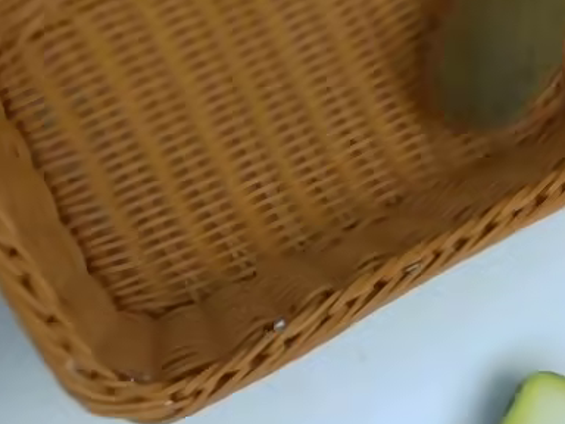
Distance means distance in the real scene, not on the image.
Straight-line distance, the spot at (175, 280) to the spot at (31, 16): 0.117 metres.
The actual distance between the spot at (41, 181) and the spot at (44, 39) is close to 0.059 metres.
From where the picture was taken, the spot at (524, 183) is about 0.326 metres away.
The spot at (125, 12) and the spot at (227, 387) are 0.172 metres apart.
